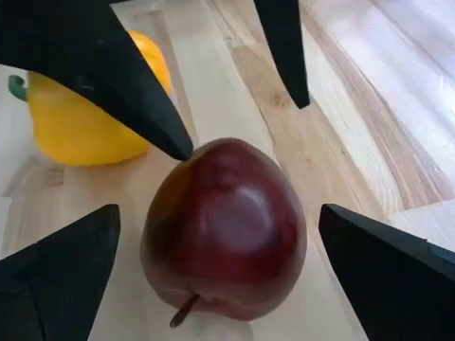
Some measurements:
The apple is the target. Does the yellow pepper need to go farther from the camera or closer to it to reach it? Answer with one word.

closer

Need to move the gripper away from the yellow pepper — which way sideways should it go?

right

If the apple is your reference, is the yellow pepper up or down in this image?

up

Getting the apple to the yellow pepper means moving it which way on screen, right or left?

left

